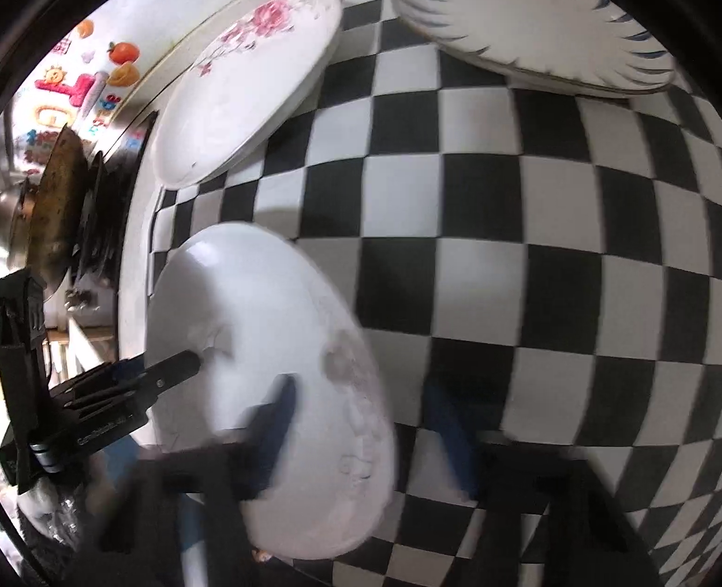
the surface at [361, 120] distance from viewpoint ... 15 cm
depth at the surface at [438, 320] ... 13 cm
viewer distance to the surface at [553, 103] ... 10 cm
the surface at [335, 60] or the surface at [419, 188] nearer camera ... the surface at [419, 188]
the surface at [510, 226] depth ... 12 cm
